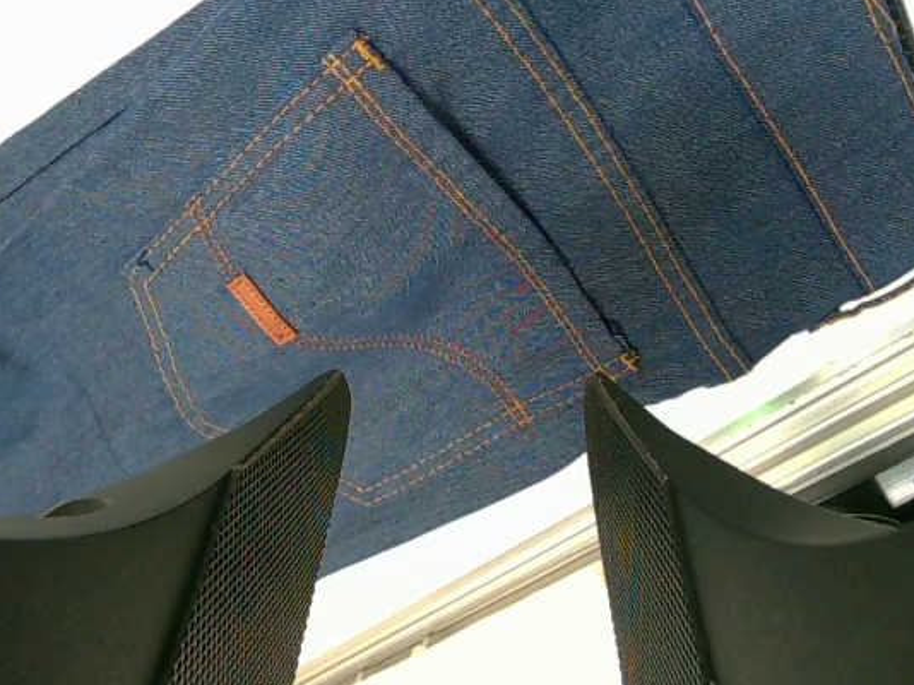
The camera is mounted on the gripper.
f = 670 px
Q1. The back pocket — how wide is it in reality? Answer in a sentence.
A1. From the image, the width of the back pocket is estimated at 14.5 centimetres.

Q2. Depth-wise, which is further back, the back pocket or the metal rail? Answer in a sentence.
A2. Comparing the back pocket with the metal rail, the object at greater depth is the metal rail.

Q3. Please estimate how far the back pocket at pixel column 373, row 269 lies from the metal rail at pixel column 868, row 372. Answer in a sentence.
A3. The straight-line distance between the back pocket and the metal rail is 20.1 centimetres.

